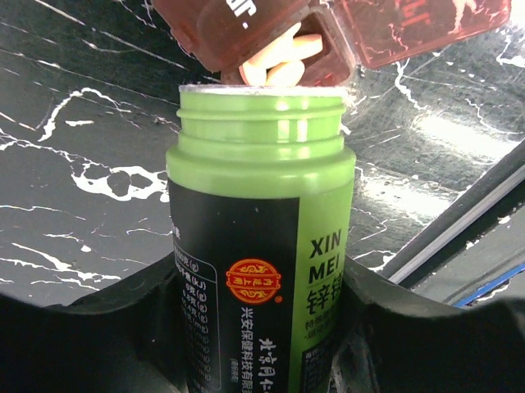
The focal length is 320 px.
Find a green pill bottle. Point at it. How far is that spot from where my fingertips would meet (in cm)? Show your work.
Where the fingertips would meet: at (259, 241), depth ≈ 14.9 cm
Green pill bottle: at (261, 246), depth ≈ 7.1 cm
Ahead = object depth - fingertip depth = 7.1 - 14.9 = -7.8 cm
Right of the fingertips ≈ 0.1 cm
Down from the fingertips ≈ -0.9 cm
Straight-line distance = √(ahead² + right² + down²) = √((-7.8)² + 0.1² + (-0.9)²) = 7.9 cm
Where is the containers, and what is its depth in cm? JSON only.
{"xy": [237, 33], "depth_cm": 9.2}
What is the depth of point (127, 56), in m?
0.115
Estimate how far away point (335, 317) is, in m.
0.071
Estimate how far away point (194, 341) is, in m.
0.087
